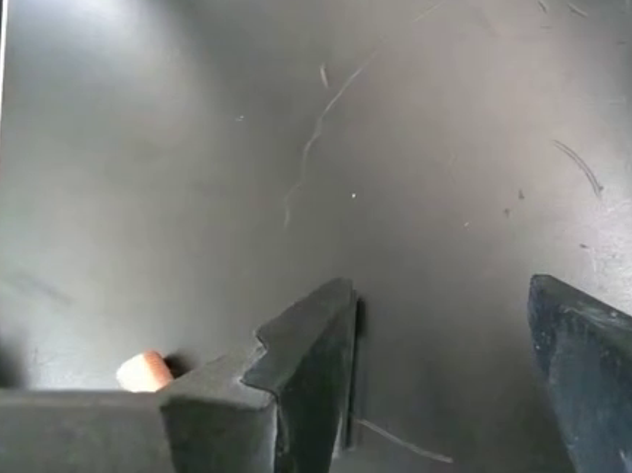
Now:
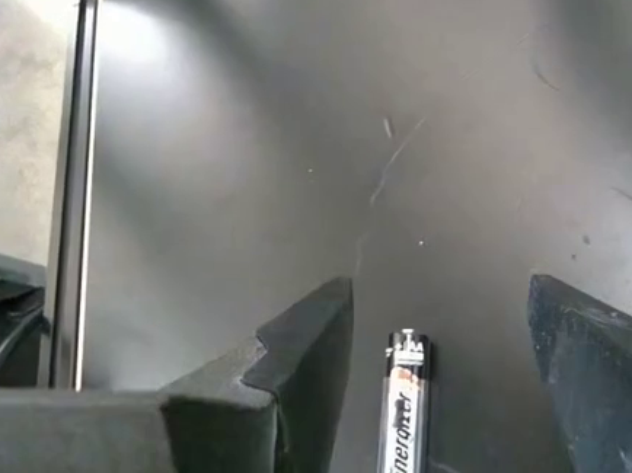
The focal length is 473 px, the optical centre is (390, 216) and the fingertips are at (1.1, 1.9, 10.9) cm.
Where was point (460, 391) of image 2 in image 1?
[389, 348]
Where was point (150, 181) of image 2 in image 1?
[68, 120]
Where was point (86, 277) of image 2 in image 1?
out of view
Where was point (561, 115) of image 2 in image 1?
[504, 66]
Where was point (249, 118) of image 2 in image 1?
[182, 60]
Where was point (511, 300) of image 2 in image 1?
[444, 256]
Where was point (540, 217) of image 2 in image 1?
[477, 171]
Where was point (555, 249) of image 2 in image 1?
[489, 204]
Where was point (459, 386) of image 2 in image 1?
[387, 343]
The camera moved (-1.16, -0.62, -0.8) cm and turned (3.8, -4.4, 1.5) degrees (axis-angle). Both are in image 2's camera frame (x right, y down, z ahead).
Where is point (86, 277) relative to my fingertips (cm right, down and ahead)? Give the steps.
In image 1: out of view, so can't triangulate
Depth by eye: about 22.7 cm
Right of the camera: about -14.8 cm
Down from the camera: about 2.9 cm
From the fingertips = (right, down, depth) - fingertips = (-14.8, 2.9, 22.7) - (1.1, 1.9, 10.9) = (-15.9, 1.0, 11.8) cm
Between the fingers? no
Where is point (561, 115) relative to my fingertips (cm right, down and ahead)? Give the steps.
In image 1: (504, 66)
Lens distortion: small
Without the rotation = (504, 66) rotated by (-3.8, 4.4, -1.5) degrees = (537, 94)
Disparity in x = 537 - 561 = -24 px
Pixels from centre = 537 - 390 = 147 px
Depth = (focal length * move right - pixels from centre * move ahead) / disparity = (473 * (-1.16) - 147 * (-0.8)) / (-24) = (-548.68 - (-117.6)) / (-24) = -431.08 / (-24) = 18.0 cm
Right of the camera = (x - centre x) * depth / focal length = (561 - 390) * 18.0 / 473 = 6.5 cm
Down from the camera = (y - centre y) * depth / focal length = (115 - 216) * 18.0 / 473 = -3.8 cm
From the fingertips = (right, down, depth) - fingertips = (6.5, -3.8, 18.0) - (1.1, 1.9, 10.9) = (5.4, -5.7, 7.1) cm
Between the fingers? no
